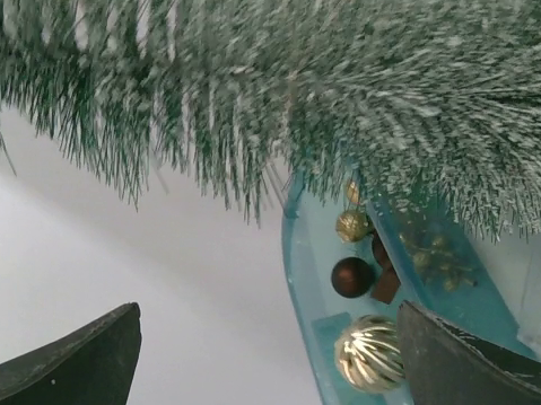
To center the gripper on the gold ornament at <368, 362>, go left or right? Answer in a sentence.
Relative to the end effector, the gold ornament at <368, 362> falls on the right.

If we only count the gripper's forward direction, how far is the dark ball at <351, 278> from the fingertips? Answer in a sentence.
The remaining forward travel before the fingers are even with the dark ball at <351, 278> is 21.4 cm.

What's the distance from my viewpoint to the gold ornament at <368, 362>? Answer in a sentence.
The range from the camera to the gold ornament at <368, 362> is 40.7 cm.

How far left or right should I steer the arm to line up with the dark ball at <351, 278>? Answer in a sentence.
For the fingers to line up with the dark ball at <351, 278>, the hand should shift 8.9 cm right.

